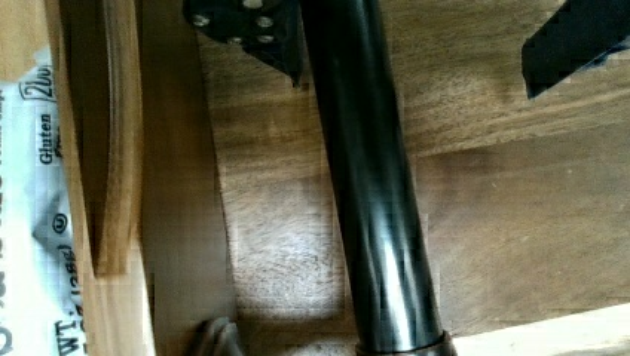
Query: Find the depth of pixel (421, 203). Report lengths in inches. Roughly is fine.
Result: About 7 inches.
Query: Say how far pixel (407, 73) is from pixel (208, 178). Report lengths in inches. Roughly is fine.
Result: Around 4 inches.
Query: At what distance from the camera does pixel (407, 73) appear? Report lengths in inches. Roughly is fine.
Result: 7 inches from the camera.
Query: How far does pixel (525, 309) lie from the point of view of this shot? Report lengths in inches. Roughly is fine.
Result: Close to 7 inches.
